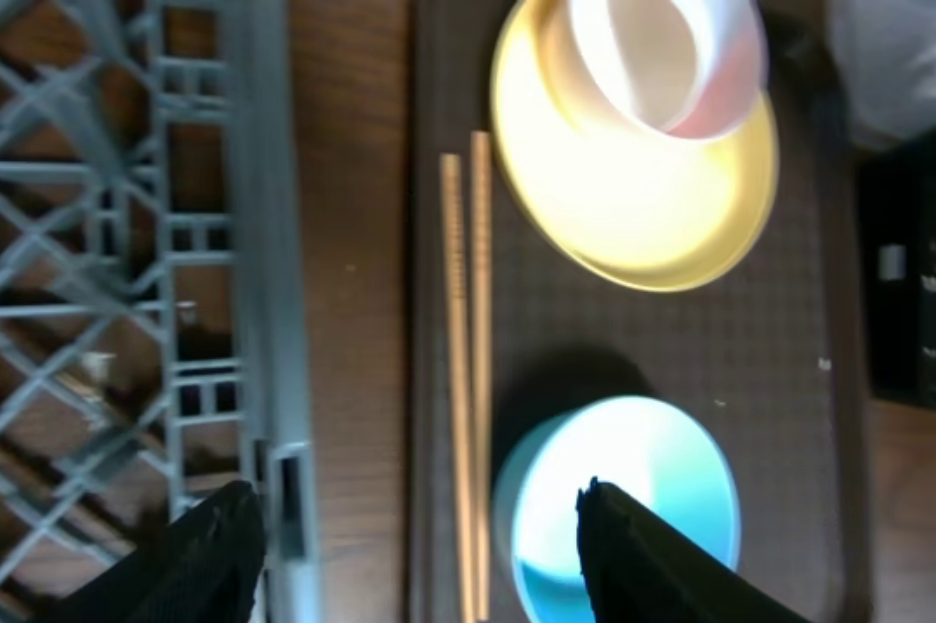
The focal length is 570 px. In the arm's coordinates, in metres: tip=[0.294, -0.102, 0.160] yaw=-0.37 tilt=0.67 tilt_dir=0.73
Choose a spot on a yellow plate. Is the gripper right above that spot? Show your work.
Yellow plate: pixel (648, 202)
Where the gripper would land: (291, 433)
Gap right in the image: about 0.195 m
Gap up in the image: about 0.128 m
Image right, in the arm's axes = (cos(yaw), sin(yaw)) = (cos(-0.37), sin(-0.37)) = (0.932, -0.362)
Image up, in the arm's axes = (-sin(yaw), cos(yaw)) = (0.362, 0.932)
Move = gap right * image right + gap up * image up = 0.195 * (0.932, -0.362) + 0.128 * (0.362, 0.932) = (0.228, 0.049) m
New position = tip + move = (0.294, -0.102) + (0.228, 0.049) = (0.522, -0.053) m
Length of the move = sqrt(0.228^2 + 0.049^2) = 0.233 m
Lined up (within 0.02 m)? 0.233 >= 0.02, so no
